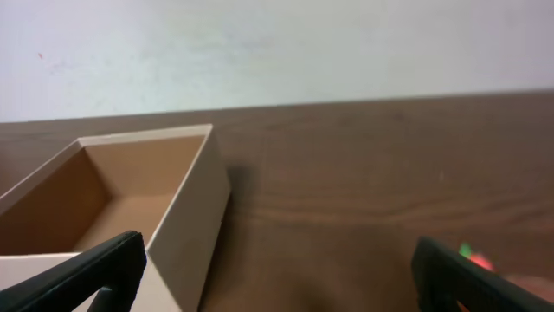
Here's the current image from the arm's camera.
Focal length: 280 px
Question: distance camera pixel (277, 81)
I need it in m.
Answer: 0.579

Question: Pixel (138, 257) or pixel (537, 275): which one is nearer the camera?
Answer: pixel (138, 257)

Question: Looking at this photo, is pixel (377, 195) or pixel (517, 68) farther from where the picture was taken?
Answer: pixel (517, 68)

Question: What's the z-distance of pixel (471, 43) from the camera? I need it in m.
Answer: 0.489

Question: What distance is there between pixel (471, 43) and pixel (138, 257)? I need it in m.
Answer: 0.602

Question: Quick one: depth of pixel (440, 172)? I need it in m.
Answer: 0.362

